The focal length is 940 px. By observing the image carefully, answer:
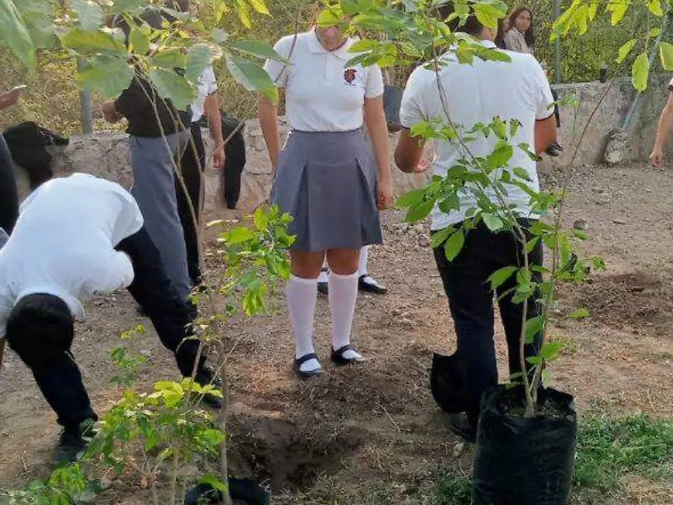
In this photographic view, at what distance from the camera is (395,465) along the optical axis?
11.3 feet

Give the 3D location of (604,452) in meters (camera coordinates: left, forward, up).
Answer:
(-1.02, 3.45, -0.76)

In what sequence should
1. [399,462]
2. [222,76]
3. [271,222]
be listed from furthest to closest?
1. [222,76]
2. [399,462]
3. [271,222]

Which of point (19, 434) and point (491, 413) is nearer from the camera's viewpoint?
point (491, 413)

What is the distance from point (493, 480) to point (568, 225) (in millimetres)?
5173

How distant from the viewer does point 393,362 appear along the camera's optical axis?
4440 mm

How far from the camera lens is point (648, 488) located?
10.5 feet

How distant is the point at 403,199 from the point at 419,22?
0.49m

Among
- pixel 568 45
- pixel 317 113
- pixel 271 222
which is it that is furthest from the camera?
pixel 568 45

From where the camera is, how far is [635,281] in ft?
19.4

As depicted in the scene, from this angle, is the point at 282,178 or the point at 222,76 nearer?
the point at 282,178

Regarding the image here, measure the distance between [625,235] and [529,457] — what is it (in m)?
4.87

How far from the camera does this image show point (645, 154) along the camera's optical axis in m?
10.7

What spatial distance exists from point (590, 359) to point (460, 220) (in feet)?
5.63

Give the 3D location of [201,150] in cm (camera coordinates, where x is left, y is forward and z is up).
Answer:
(78, 579, 60)

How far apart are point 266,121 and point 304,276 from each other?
2.49 ft

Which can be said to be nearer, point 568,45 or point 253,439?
point 253,439

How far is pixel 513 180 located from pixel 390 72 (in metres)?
5.21

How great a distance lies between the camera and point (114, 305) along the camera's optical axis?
562 cm

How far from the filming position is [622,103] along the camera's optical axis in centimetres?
1050

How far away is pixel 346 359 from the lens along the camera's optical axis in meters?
4.46

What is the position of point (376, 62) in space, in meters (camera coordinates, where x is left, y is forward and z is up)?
(-0.12, 2.73, 0.54)

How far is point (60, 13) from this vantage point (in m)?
2.40
